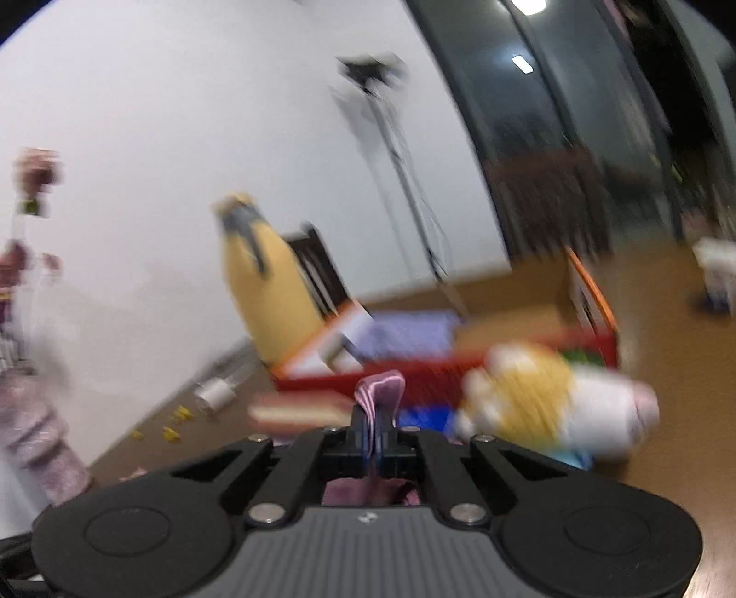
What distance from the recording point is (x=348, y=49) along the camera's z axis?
5.027 ft

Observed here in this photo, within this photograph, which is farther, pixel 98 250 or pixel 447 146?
pixel 447 146

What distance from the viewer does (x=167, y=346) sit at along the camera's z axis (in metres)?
0.70

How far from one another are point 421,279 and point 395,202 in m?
0.50

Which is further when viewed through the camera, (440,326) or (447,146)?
(447,146)

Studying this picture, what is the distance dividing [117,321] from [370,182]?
1627 millimetres

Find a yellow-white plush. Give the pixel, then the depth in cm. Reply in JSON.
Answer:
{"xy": [552, 395], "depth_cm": 15.8}

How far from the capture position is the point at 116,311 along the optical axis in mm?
592

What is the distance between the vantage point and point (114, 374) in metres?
0.57

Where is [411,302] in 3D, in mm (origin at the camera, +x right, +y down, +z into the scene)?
(63, -44, 495)

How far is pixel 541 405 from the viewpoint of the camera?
0.16 metres

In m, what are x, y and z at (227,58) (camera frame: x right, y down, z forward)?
(-0.550, -1.071, 0.920)

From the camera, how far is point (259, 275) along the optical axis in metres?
0.55

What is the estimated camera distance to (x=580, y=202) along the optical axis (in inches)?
39.02

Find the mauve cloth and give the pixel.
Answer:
(382, 393)

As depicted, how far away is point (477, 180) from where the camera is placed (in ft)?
5.53

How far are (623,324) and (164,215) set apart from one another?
0.95m

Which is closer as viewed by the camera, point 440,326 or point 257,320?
point 440,326

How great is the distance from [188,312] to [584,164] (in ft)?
4.22
